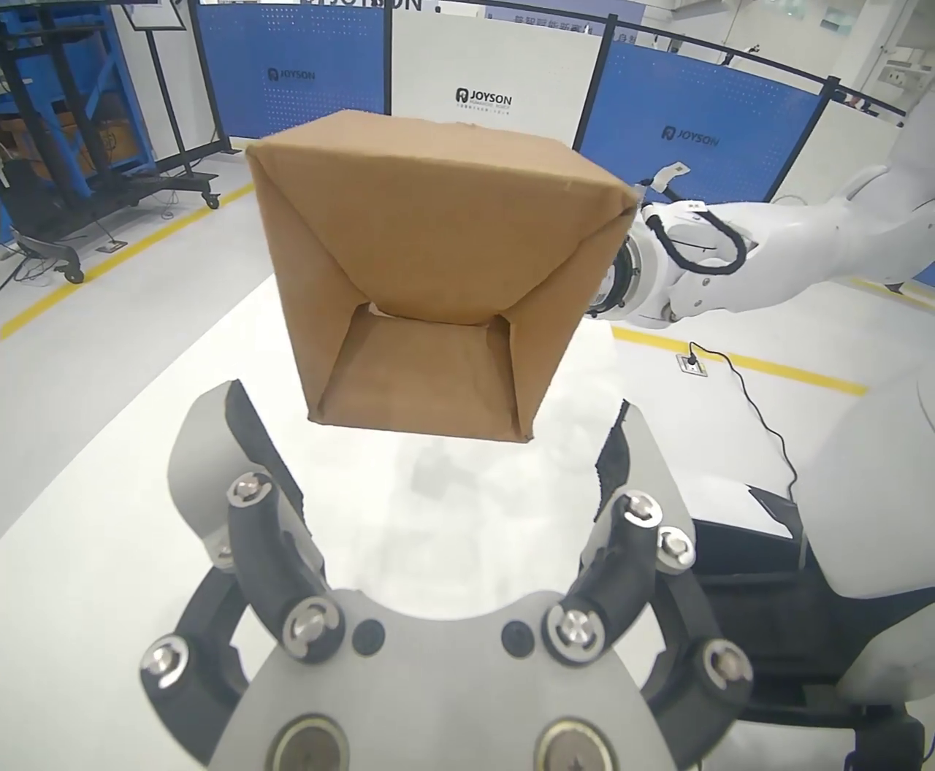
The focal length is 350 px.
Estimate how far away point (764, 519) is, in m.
0.654
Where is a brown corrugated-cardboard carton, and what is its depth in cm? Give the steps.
Location: (440, 261)
Opposite edges: (272, 260), (593, 293)
Apparent span = sqrt((593 - 272)**2 + (293 - 260)**2) = 323 px
Actual span ~ 7.7 cm
Depth = focal length * actual span / apparent span = 350 * 7.7 / 323 = 8.3 cm
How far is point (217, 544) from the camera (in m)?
0.074
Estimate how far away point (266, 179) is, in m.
0.067
